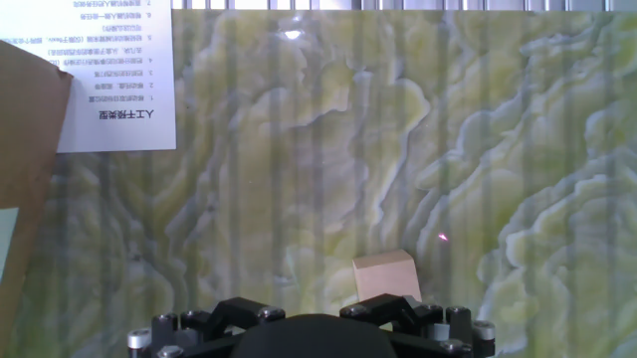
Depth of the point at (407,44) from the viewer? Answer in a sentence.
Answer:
I'd say 16.8 inches.
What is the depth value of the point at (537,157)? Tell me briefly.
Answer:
Around 16.9 inches.
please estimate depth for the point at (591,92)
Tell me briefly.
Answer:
16.9 inches or so.
